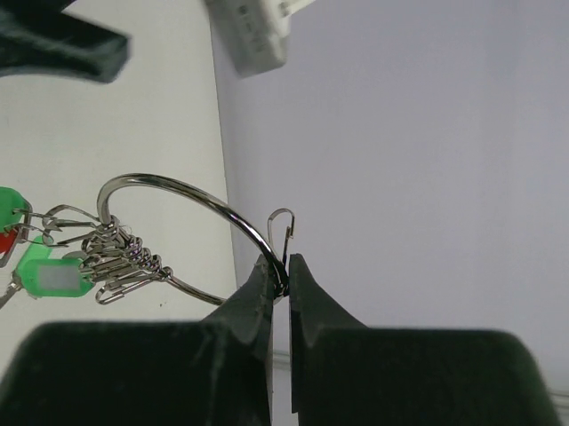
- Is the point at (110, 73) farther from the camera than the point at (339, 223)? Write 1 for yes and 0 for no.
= 0
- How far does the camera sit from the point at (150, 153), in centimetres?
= 54
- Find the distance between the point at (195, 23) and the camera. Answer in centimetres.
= 66
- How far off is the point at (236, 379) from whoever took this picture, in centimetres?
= 4
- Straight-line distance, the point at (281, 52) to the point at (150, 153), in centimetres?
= 44
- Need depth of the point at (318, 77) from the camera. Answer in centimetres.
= 68
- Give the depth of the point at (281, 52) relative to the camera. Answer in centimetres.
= 15
